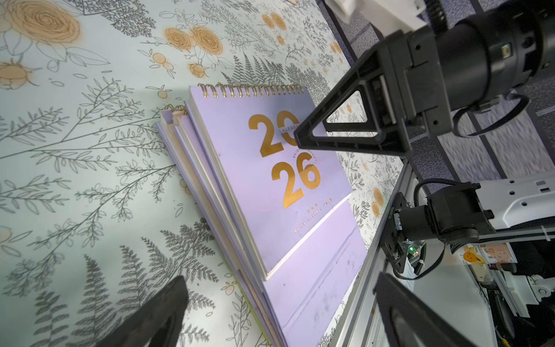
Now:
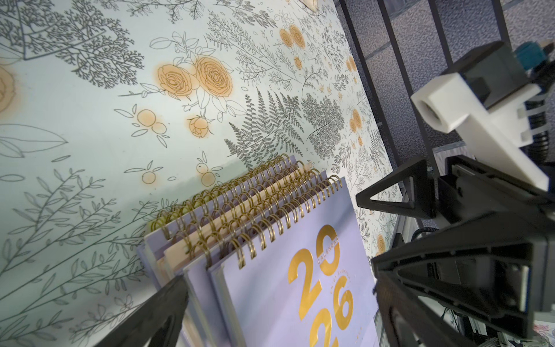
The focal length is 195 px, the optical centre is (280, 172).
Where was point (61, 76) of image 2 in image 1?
[105, 26]
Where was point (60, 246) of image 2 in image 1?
[108, 119]
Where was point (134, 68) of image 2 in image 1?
[149, 27]
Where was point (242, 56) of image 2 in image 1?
[230, 30]
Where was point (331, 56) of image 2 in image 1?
[314, 39]
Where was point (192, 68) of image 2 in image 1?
[190, 32]
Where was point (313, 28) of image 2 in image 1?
[294, 17]
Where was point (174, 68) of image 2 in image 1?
[177, 31]
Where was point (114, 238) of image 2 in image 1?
[141, 124]
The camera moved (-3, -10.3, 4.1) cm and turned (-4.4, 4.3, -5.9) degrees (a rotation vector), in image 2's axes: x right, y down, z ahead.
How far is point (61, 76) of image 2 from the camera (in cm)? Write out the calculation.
Match in image 1: (105, 26)
Lens distortion: small, but non-square pixels can throw off triangulation
Estimated depth ≈ 11.6 cm
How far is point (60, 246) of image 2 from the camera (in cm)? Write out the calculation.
Match in image 1: (108, 119)
Lens distortion: small
Corrected for the turn = (108, 119) rotated by (4.4, -4.3, 5.9) degrees = (82, 78)
Shift in y = 78 − 246 = -168 px
Pixels from centre = 78 − 172 = -94 px
Depth = (focal length × move down − pixels from centre × move ahead) / shift = (195 × (-10.3) − (-94) × 4.1) / (-168) = (-2008.5 − (-385.4)) / (-168) = -1623.1 / (-168) = 9.7 cm
